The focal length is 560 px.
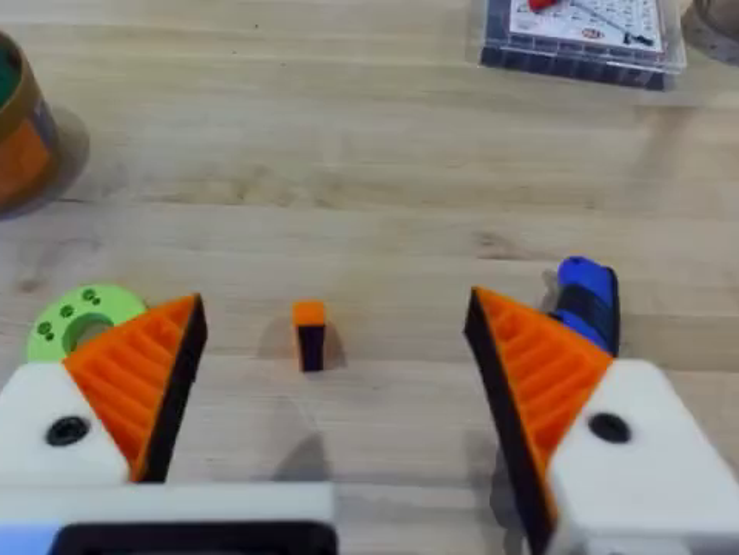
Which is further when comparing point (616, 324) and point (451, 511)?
point (616, 324)

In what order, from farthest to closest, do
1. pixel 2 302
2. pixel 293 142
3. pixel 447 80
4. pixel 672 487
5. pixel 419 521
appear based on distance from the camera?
1. pixel 447 80
2. pixel 293 142
3. pixel 2 302
4. pixel 419 521
5. pixel 672 487

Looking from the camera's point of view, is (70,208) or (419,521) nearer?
(419,521)

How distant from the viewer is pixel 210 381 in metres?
0.41

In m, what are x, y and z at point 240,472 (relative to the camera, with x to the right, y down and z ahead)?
(-0.088, 0.134, 0.383)

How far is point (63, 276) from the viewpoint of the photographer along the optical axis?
43.9 centimetres

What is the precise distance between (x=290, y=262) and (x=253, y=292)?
4.0cm

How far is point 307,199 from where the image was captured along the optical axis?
493 millimetres

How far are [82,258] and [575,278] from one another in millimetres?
393

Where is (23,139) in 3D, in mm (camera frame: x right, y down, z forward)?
(-274, -110, 427)

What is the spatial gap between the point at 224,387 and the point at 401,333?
140 millimetres

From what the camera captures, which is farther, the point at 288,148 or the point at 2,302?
the point at 288,148

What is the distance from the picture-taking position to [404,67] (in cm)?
58.0

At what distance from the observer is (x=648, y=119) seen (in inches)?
22.38

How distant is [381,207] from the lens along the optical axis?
1.626 ft

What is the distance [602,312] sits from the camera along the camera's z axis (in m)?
0.42

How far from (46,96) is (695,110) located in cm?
63.9

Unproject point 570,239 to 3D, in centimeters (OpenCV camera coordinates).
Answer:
(17.1, -3.3, 49.6)

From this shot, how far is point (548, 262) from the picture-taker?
1.584 ft

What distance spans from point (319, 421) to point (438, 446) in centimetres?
8.5

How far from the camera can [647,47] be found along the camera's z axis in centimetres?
56.5

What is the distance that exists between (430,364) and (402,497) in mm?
97

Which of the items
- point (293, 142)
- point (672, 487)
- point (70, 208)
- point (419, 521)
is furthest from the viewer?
point (293, 142)
